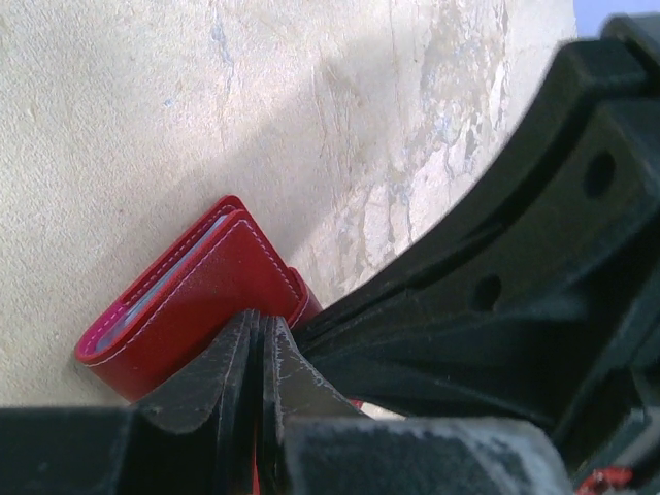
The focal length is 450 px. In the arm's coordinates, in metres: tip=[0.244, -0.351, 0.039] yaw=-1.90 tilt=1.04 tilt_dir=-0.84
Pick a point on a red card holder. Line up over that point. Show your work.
Red card holder: at (220, 273)
Going straight down, the gripper lands at: (209, 312)
Offset right in the image ~ -0.013 m, after correcting for the viewing angle (in raw pixels, the point is right of the landing spot)
Offset up in the image ~ 0.016 m
Image right, in the arm's axes = (cos(yaw), sin(yaw)) = (cos(-1.90), sin(-1.90)) = (-0.323, -0.946)
Image up, in the arm's axes = (-sin(yaw), cos(yaw)) = (0.946, -0.323)
Move = offset right * image right + offset up * image up = -0.013 * (-0.323, -0.946) + 0.016 * (0.946, -0.323) = (0.019, 0.007) m
Goal = tip + move = (0.244, -0.351) + (0.019, 0.007) = (0.263, -0.344) m
Length of the move = sqrt(0.019**2 + 0.007**2) = 0.02025 m
Lined up already (within 0.02 m)? 0.02025 >= 0.02, so no
